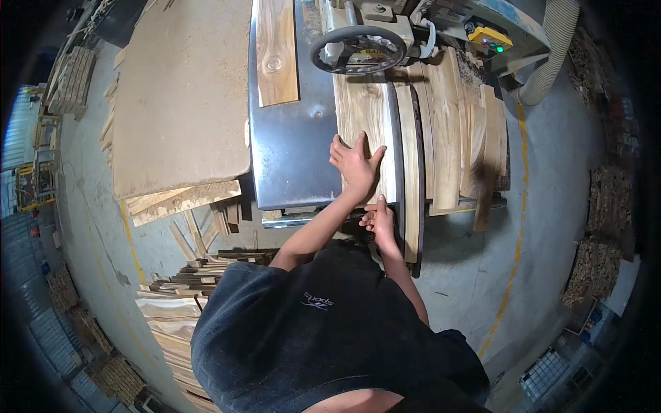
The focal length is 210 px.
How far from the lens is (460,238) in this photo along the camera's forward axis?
1.477 m

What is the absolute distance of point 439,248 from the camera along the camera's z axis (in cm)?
146.9

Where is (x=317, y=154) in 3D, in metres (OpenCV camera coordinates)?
(-0.024, -0.145, 0.567)

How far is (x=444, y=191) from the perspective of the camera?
0.548 metres

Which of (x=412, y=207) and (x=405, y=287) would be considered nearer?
(x=405, y=287)

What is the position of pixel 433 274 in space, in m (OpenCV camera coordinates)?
(0.880, 0.553, 1.513)

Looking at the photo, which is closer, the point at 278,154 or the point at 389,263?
the point at 389,263

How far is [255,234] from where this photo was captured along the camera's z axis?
1.510 metres

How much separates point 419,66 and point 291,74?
385 mm

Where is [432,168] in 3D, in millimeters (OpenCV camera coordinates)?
(305, -111, 547)

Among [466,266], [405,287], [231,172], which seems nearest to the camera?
[405,287]

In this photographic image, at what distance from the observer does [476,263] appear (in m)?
1.529

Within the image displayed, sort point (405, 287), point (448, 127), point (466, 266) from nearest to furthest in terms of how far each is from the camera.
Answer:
point (405, 287), point (448, 127), point (466, 266)

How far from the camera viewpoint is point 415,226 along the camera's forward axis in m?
0.554

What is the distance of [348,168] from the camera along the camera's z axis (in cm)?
53.2

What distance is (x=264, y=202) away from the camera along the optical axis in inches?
23.77

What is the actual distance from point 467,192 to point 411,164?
191 millimetres

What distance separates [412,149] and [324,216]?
0.958ft

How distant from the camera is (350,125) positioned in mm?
541

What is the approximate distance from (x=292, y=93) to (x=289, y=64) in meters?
0.099

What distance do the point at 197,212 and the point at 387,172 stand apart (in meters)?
1.572

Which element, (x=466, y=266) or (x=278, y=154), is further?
(x=466, y=266)

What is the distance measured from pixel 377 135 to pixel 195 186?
60.6cm
